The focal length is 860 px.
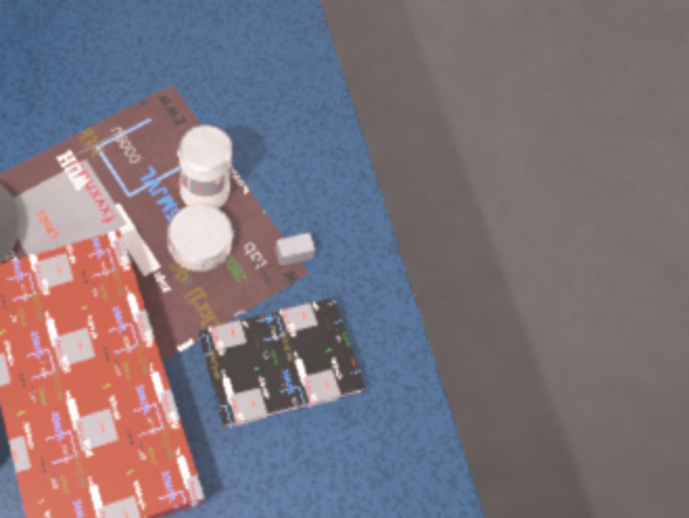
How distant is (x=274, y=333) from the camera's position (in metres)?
1.066

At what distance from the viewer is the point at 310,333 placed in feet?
3.521

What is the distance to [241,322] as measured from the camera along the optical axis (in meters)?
1.064

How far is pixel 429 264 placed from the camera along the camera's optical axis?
187.5cm

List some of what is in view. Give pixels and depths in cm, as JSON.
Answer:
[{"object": "box", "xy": [84, 393], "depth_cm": 96.4}, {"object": "can", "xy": [199, 237], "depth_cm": 108.5}]

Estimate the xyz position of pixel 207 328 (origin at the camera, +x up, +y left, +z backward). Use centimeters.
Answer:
(-8.8, 17.0, -105.4)

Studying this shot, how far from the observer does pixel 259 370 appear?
1044mm

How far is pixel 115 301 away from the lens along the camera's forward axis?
1011mm

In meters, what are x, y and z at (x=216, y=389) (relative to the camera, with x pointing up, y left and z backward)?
(-0.158, 0.156, -1.027)

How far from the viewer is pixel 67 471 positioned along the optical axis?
0.929 meters

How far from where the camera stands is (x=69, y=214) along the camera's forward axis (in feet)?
3.627
